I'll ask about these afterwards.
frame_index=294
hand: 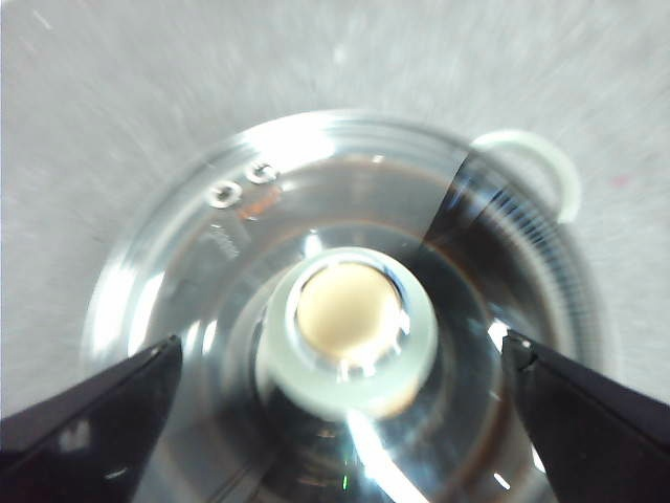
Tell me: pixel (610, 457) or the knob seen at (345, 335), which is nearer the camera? It looks like pixel (610, 457) is nearer.
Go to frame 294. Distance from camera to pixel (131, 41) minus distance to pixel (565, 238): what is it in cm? It's 22.0cm deeper.
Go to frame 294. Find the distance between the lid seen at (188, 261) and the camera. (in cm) Around 25.6cm.
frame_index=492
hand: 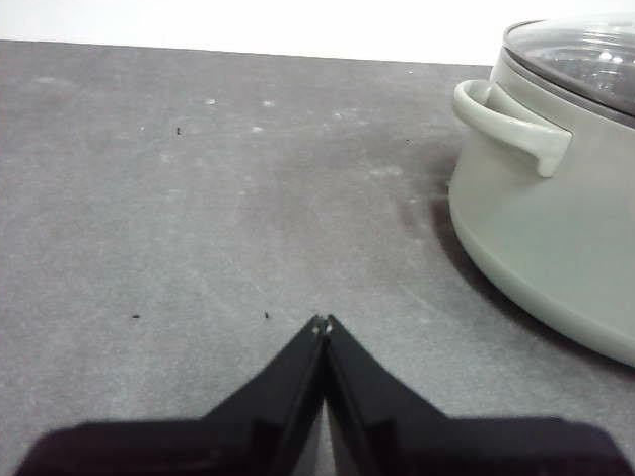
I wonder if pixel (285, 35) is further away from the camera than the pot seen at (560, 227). yes
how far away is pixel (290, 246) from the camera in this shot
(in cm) That's 32.2cm.
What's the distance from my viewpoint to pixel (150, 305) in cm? About 26.7cm from the camera.
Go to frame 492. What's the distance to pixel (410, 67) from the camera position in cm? Roughly 69.6cm from the viewpoint.
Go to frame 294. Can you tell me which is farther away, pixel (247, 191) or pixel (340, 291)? Pixel (247, 191) is the more distant one.
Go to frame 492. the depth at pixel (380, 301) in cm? Looks like 28.6cm.
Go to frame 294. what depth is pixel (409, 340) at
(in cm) It's 18.4cm away.
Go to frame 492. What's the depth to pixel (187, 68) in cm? Depth: 60.5cm.
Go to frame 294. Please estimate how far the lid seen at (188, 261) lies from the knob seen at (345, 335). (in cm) Roughly 12.0cm.
